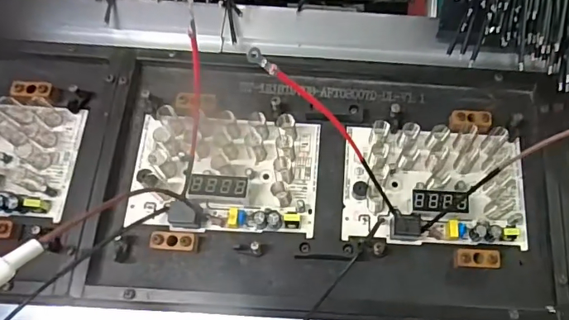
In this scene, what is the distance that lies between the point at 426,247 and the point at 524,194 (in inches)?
3.49

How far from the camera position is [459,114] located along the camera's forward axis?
0.349 meters

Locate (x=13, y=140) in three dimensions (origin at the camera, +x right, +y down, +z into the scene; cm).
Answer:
(-20.4, -1.3, 37.9)

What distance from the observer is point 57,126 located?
0.383 meters

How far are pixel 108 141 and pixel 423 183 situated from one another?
240 mm

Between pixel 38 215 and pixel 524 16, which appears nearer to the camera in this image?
pixel 524 16

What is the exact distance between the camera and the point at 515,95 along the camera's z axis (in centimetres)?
36.0

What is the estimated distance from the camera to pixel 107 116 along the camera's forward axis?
1.229 ft

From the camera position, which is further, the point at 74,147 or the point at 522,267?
the point at 74,147

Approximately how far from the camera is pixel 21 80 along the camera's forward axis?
390 millimetres

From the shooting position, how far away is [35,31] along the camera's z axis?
1.291 feet

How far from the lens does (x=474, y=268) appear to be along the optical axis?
0.311m

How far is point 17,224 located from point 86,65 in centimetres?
13.2

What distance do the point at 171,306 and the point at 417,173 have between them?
19.9 cm

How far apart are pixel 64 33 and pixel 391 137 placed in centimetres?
27.6

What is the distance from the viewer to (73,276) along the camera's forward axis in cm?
32.7

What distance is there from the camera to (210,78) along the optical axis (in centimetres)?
38.2

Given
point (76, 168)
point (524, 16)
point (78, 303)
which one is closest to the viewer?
point (524, 16)

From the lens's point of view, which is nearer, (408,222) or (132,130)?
(408,222)

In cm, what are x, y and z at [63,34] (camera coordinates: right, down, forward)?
(-17.6, -10.0, 40.1)

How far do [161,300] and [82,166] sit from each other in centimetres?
12.4

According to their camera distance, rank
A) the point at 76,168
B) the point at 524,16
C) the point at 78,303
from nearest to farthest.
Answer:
the point at 524,16 → the point at 78,303 → the point at 76,168

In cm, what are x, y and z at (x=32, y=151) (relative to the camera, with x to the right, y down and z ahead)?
(-18.9, -0.5, 37.5)
